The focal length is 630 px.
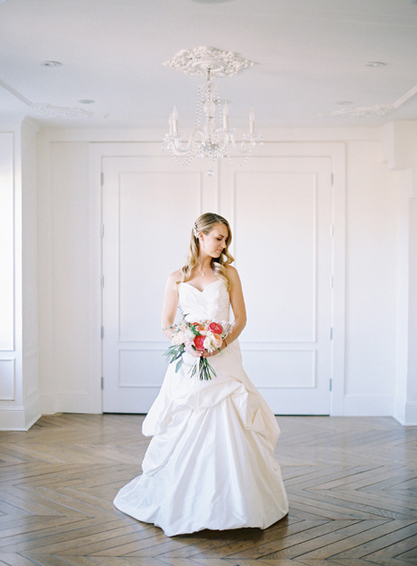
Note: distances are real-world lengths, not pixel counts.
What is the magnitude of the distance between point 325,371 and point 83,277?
256 cm

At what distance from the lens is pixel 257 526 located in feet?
11.3

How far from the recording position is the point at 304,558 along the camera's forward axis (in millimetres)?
3180

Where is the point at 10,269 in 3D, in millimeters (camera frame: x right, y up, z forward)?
(-1773, 124, 5621)

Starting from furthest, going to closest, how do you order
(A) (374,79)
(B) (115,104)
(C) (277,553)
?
(B) (115,104), (A) (374,79), (C) (277,553)

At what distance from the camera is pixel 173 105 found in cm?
517

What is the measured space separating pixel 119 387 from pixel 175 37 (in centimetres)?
373

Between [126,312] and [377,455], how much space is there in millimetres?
2700

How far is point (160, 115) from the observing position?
18.2 ft

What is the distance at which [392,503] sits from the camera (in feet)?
12.9

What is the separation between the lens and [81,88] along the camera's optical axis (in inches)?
183

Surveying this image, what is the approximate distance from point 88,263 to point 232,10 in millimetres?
3578

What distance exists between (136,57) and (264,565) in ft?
9.73

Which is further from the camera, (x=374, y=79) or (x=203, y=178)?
(x=203, y=178)

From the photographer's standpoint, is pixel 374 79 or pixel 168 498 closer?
pixel 168 498

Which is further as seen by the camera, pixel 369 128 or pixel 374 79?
pixel 369 128

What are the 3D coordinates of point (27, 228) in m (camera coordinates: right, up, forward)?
(-1.68, 0.50, 5.83)

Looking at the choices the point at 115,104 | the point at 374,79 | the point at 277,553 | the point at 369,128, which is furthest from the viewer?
the point at 369,128

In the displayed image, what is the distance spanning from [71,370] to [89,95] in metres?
2.75

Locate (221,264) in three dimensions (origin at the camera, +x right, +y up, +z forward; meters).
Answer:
(0.08, 0.11, 3.81)

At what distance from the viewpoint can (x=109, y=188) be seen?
6160mm

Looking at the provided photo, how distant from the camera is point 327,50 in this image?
368 cm

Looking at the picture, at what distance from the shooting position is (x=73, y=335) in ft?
20.4
